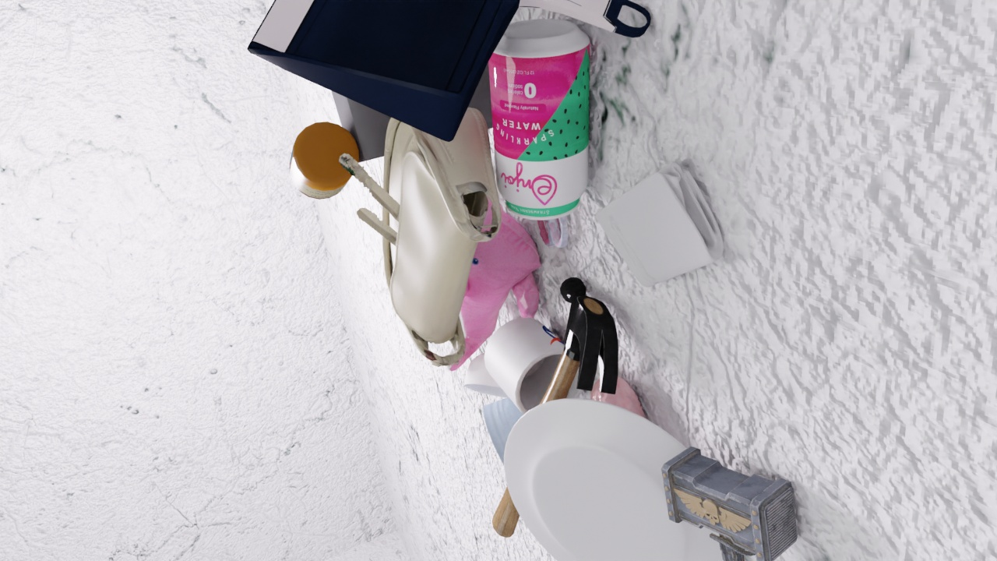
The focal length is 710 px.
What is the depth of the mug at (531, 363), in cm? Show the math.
Edge pixels: (492, 335), (547, 390)
Actual size ≈ 9.4 cm
Size in pixels = √((547 − 492)² + (390 − 335)²) = 78 px
Distance from the camera = focal length × actual size / size in pixels = 710 × 9.4 / 78 = 85.6 cm
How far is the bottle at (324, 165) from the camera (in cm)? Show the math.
Edge pixels: (324, 122), (324, 198)
Actual size ≈ 8.7 cm
Size in pixels = 198 − 122 = 76 px
Distance from the camera = focal length × actual size / size in pixels = 710 × 8.7 / 76 = 81.3 cm
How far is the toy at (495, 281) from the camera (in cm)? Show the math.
Edge pixels: (503, 211), (469, 357)
Actual size ≈ 19.0 cm
Size in pixels = √((503 − 469)² + (357 − 211)²) = 150 px
Distance from the camera = focal length × actual size / size in pixels = 710 × 19.0 / 150 = 89.9 cm
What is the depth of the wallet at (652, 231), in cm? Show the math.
Edge pixels: (647, 176), (707, 265)
Actual size ≈ 8.7 cm
Size in pixels = √((707 − 647)² + (265 − 176)²) = 107 px
Distance from the camera = focal length × actual size / size in pixels = 710 × 8.7 / 107 = 57.7 cm
